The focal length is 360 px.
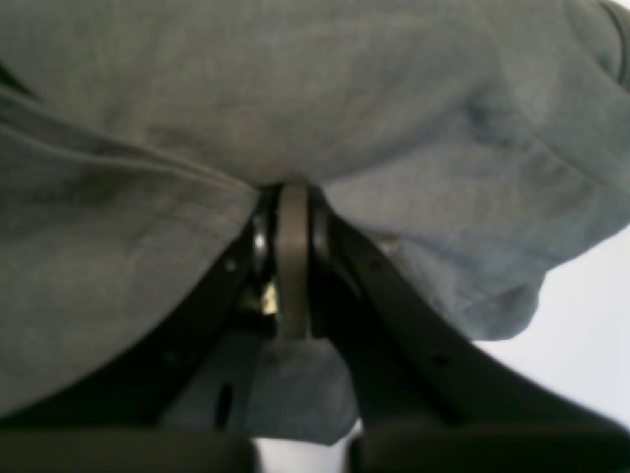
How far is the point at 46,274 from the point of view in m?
0.10

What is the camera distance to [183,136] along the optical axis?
99 millimetres

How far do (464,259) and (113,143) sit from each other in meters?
0.13

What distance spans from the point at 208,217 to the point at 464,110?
8.7 centimetres

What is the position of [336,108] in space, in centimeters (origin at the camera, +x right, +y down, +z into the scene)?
(0.6, -3.6, 10.2)

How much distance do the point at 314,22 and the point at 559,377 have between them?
0.927ft

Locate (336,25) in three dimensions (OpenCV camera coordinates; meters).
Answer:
(0.005, -0.055, 0.094)

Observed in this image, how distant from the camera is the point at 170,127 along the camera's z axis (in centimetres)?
9.8

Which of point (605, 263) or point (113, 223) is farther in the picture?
point (605, 263)

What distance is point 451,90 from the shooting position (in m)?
0.11

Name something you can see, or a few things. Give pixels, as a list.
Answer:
- T-shirt [203,98]

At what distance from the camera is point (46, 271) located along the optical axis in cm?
10.2

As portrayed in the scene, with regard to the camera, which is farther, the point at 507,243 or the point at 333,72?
the point at 507,243

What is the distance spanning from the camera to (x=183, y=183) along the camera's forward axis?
104 mm

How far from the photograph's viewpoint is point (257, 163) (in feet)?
0.35

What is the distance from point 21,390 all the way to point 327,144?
0.405 ft

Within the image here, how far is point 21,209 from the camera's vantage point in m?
0.10

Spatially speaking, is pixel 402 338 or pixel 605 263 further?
pixel 605 263
